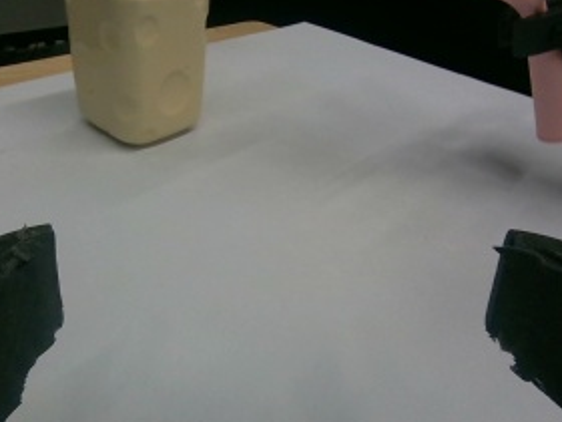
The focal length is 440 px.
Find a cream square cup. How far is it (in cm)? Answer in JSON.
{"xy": [137, 55], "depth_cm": 28.9}
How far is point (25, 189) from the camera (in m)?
0.285
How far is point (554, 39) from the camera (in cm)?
26.7
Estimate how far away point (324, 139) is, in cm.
38.6
